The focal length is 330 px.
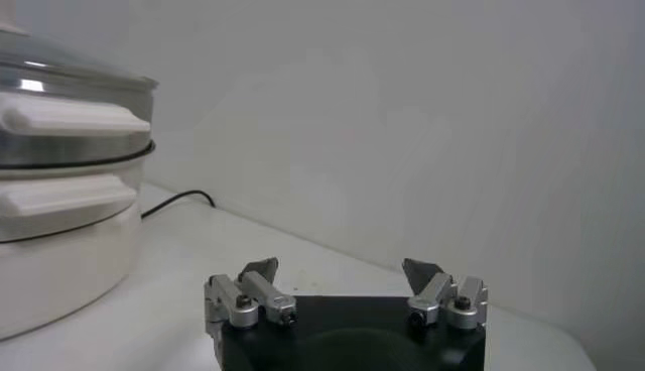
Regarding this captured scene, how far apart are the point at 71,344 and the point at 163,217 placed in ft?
0.975

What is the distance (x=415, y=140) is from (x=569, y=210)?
0.741 ft

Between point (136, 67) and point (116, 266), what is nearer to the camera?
point (116, 266)

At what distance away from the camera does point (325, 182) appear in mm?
559

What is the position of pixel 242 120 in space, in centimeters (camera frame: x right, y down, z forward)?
(-15.2, -12.0, 59.6)

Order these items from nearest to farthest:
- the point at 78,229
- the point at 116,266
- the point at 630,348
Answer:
the point at 78,229 → the point at 116,266 → the point at 630,348

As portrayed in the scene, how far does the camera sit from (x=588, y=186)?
431 millimetres

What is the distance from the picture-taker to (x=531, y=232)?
1.518 feet

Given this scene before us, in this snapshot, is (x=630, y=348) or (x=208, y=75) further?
(x=208, y=75)

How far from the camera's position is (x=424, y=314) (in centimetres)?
14.5

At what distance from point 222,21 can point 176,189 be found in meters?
0.334

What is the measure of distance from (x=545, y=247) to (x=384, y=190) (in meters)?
0.239

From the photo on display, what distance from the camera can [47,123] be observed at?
200 millimetres

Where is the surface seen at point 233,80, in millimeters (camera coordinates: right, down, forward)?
(-167, -192, 592)

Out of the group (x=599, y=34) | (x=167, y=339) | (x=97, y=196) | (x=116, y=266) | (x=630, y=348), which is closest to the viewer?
(x=97, y=196)

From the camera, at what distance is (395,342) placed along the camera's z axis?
130mm

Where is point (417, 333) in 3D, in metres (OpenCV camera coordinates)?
(0.038, 0.061, 0.137)

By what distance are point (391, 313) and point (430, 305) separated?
0.018 m

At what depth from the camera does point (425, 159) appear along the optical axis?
1.626 ft

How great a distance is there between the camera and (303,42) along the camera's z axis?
21.09 inches

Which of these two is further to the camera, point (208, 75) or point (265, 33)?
point (208, 75)

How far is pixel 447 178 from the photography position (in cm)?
48.9

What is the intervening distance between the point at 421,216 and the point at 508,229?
122 mm
